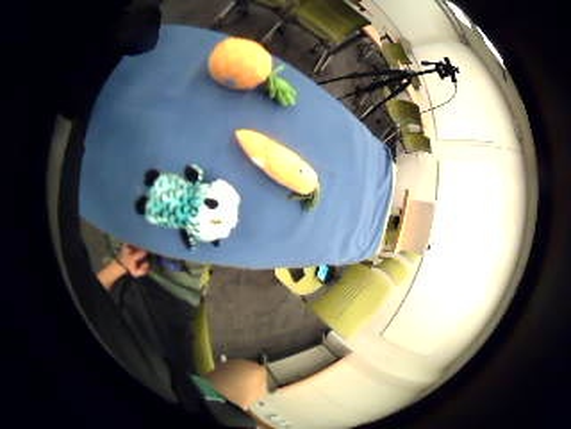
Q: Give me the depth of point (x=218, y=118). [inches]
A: about 7.5 in
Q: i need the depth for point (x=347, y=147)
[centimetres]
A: about 35.1 cm
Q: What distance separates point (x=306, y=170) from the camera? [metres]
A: about 0.230 m
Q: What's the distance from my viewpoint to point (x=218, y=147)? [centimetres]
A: about 20.0 cm
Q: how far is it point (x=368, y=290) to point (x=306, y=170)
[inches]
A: about 38.5 in
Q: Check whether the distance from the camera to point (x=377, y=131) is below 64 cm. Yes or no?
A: no
